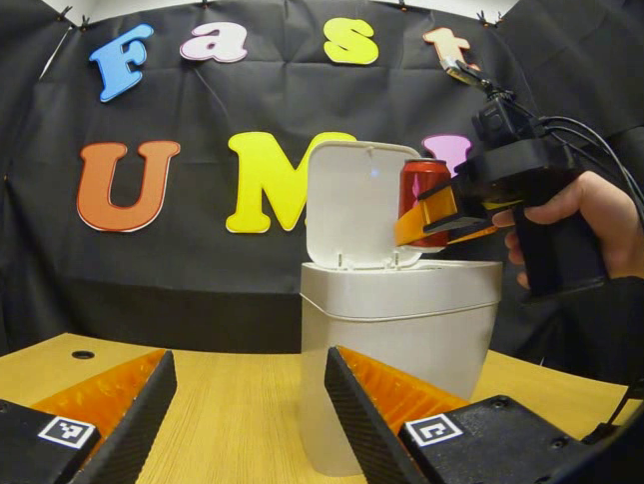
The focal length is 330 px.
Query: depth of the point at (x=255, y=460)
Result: Somewhere near 32.0 centimetres.
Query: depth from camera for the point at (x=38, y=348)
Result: Roughly 47.2 centimetres.
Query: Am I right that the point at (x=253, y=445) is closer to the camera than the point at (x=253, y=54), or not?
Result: Yes.
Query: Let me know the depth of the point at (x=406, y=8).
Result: 89.1 centimetres from the camera.
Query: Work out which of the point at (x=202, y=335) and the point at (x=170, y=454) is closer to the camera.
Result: The point at (x=170, y=454) is closest.
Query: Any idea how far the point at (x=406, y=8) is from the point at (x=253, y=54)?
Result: My estimate is 68.7 centimetres.
